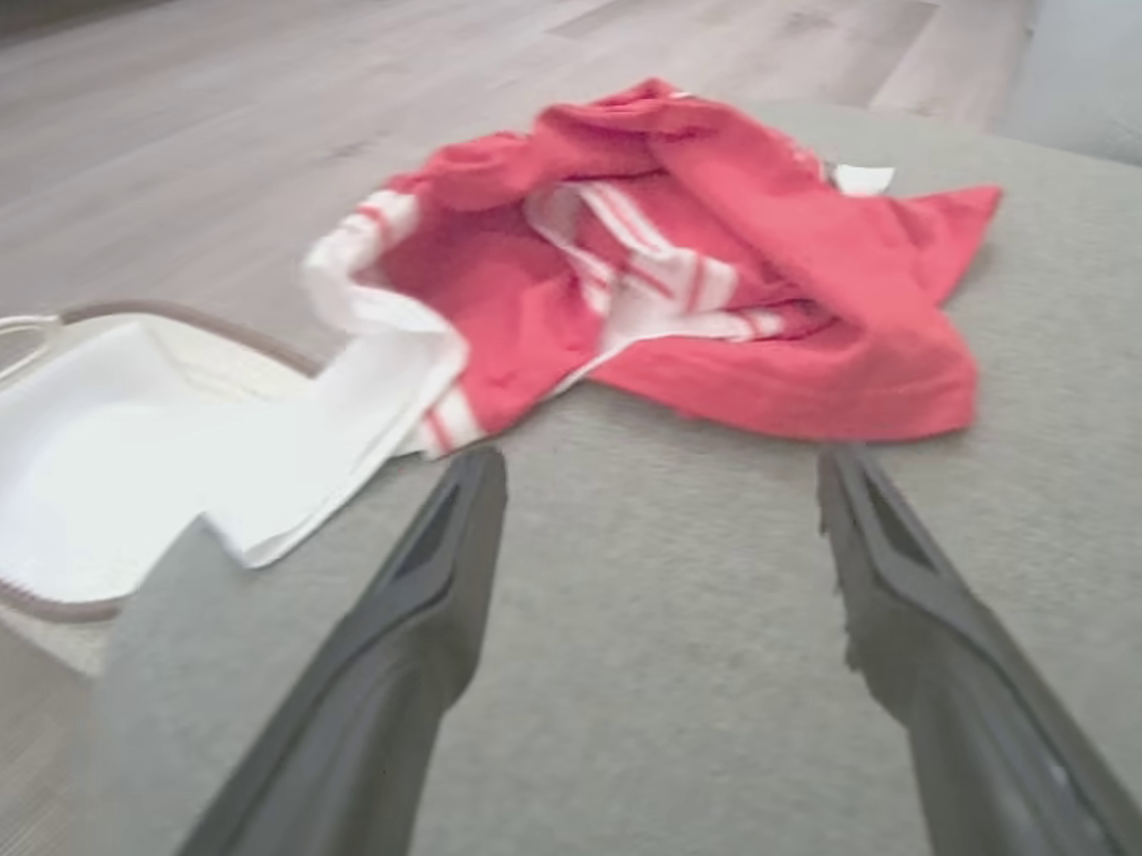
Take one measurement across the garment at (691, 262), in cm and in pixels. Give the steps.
Physical span ≈ 23.6 cm
Endpoints: (304, 276), (973, 252)
Span in the image = √((973 - 304)² + (276 - 252)²) = 669 px
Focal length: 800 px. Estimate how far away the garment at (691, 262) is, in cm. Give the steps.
Distance = focal length × physical span / span in the image = 800 × 23.6 / 669 = 28.2 cm
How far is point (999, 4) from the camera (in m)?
2.271
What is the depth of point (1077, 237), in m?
0.337
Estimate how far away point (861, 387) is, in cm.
22.1
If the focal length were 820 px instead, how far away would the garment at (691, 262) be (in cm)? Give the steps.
Distance = focal length × physical span / span in the image = 820 × 23.6 / 669 = 28.9 cm
